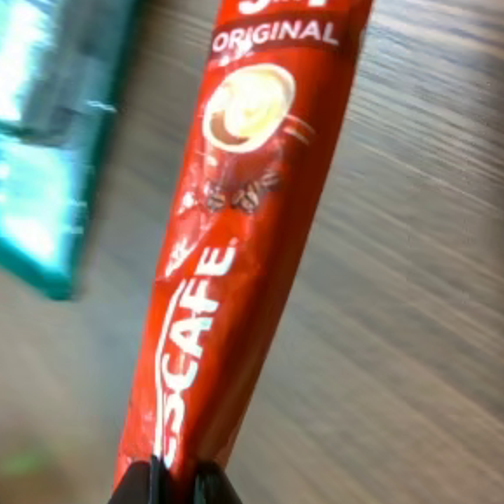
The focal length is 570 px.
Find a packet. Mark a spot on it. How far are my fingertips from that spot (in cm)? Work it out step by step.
Where the fingertips would meet: pixel (176, 489), depth ≈ 9.5 cm
Packet: pixel (290, 28), depth ≈ 9.3 cm
Ahead = object depth - fingertip depth = 9.3 - 9.5 = -0.2 cm
Right of the fingertips ≈ 1.9 cm
Down from the fingertips ≈ -7.7 cm
Total distance = √(ahead² + right² + down²) = √((-0.2)² + 1.9² + (-7.7)²) = 7.9 cm
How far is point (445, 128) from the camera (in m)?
0.15
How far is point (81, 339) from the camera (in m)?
0.28
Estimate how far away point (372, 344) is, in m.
0.17
